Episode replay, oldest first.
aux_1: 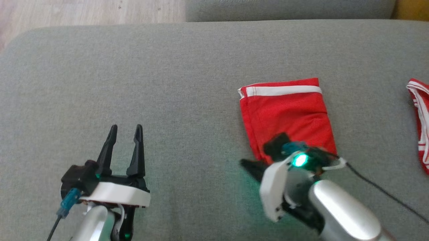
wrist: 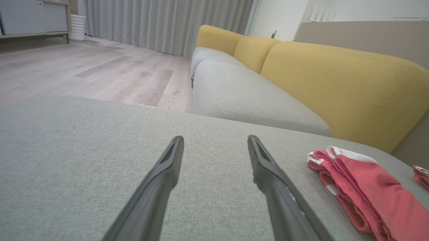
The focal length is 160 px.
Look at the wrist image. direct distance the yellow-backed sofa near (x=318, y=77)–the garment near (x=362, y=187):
86 centimetres
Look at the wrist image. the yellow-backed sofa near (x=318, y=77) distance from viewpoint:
89 centimetres
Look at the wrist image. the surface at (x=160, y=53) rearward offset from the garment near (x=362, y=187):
294 centimetres
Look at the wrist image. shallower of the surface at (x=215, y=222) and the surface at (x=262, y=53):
the surface at (x=215, y=222)
